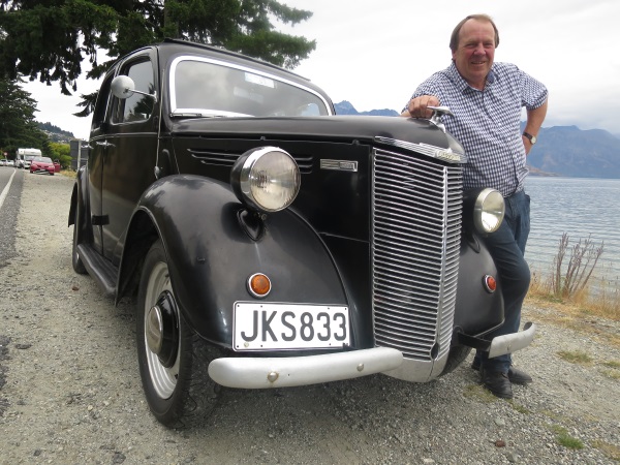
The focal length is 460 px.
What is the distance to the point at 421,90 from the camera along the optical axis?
286cm

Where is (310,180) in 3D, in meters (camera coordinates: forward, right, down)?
(2.18, 0.00, -0.25)

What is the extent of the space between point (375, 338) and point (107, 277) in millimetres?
2100

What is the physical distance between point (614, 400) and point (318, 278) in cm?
221

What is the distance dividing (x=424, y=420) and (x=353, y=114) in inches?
64.6

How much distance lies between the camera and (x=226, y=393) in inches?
83.0

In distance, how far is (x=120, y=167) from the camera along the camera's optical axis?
3.51 m

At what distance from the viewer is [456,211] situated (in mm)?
2240

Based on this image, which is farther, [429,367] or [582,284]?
[582,284]

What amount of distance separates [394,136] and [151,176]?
5.57ft

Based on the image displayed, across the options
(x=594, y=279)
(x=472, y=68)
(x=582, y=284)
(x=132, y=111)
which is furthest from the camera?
(x=594, y=279)

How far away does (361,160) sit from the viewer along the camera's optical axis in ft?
6.63

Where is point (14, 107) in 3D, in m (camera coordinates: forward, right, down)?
(56.44, -35.97, -15.18)

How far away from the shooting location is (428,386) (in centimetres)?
279

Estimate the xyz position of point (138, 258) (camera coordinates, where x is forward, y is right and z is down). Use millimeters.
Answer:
(2629, -971, 150)

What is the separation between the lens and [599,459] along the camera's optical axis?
2188 millimetres

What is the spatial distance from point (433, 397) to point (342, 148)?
5.13 feet

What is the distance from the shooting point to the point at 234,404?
7.82 ft

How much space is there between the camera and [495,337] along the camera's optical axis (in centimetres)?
224

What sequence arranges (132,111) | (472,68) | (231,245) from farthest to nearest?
(132,111)
(472,68)
(231,245)

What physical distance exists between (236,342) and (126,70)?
3053 millimetres

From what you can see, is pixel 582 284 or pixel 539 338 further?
pixel 582 284

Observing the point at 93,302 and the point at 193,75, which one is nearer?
the point at 193,75
